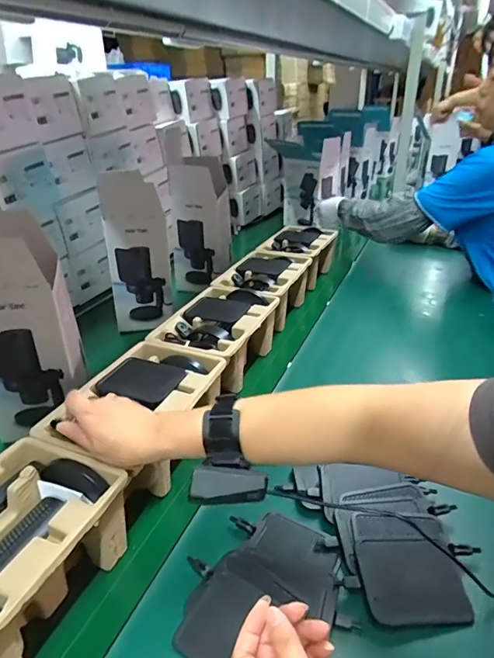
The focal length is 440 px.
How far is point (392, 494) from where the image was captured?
1.681ft

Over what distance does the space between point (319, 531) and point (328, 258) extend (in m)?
0.78

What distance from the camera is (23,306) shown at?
55.1cm

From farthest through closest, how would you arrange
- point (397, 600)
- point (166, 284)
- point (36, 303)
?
1. point (166, 284)
2. point (36, 303)
3. point (397, 600)

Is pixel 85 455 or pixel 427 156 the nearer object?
pixel 85 455

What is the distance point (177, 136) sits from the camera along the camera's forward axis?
3.570 feet

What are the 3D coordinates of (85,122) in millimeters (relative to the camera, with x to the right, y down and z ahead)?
(-358, -456, 983)

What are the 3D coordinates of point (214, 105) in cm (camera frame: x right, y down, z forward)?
(-10.8, -75.0, 148.6)

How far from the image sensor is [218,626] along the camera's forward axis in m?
0.40

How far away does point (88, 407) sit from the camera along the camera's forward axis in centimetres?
45.5

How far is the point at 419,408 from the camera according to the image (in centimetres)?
37.1

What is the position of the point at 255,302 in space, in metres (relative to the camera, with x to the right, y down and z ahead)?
(0.014, -0.047, 0.778)

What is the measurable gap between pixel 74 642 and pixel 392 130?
2.38 metres

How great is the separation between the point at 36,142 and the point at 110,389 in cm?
56.0

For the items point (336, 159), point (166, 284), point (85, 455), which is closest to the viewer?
point (85, 455)

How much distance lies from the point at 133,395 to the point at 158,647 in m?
0.27

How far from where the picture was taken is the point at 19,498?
1.442ft

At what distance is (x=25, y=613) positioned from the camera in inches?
16.41

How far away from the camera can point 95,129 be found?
100.6 centimetres

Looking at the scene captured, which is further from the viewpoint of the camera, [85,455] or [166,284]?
[166,284]

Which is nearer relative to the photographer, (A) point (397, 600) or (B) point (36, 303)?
(A) point (397, 600)

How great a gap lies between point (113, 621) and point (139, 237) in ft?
2.01

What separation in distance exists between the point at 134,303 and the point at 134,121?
0.55 m
